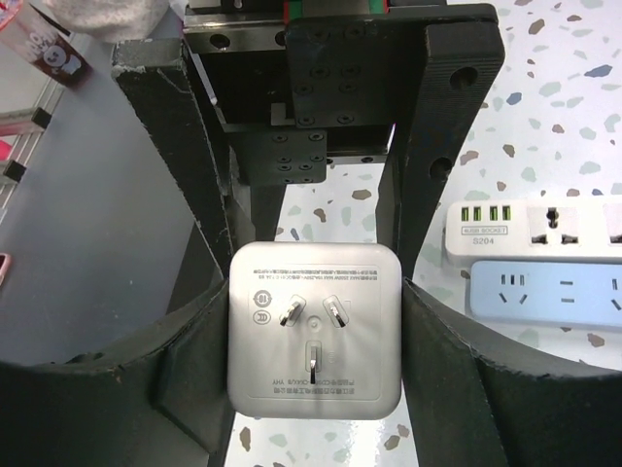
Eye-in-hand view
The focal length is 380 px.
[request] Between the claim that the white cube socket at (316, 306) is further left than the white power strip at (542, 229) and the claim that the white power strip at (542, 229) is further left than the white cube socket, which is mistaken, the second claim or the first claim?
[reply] The second claim
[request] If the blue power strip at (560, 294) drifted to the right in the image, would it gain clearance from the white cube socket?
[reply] Yes
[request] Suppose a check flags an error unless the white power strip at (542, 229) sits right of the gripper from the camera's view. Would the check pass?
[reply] Yes
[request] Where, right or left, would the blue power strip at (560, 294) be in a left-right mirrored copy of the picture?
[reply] Left
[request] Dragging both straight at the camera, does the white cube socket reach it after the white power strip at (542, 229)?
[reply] No
